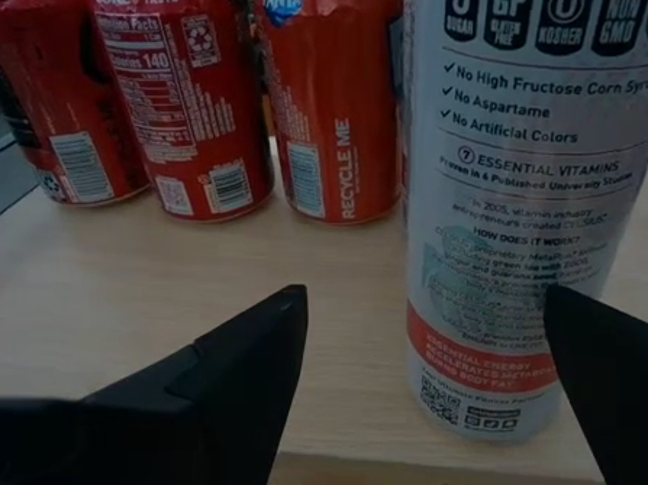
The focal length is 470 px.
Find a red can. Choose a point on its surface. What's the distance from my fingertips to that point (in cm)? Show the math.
Where the fingertips would meet: pixel (430, 310), depth ≈ 11.0 cm
Red can: pixel (170, 6), depth ≈ 18.5 cm
Forward = object depth − fingertip depth = 18.5 − 11.0 = 7.5 cm
Right of the fingertips ≈ -9.6 cm
Down from the fingertips ≈ -10.7 cm
Straight-line distance = √(forward² + right² + down²) = √(7.5² + (-9.6)² + (-10.7)²) = 16.2 cm
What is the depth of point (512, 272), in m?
0.106
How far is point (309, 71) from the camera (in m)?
0.193
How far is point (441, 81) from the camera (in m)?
0.090
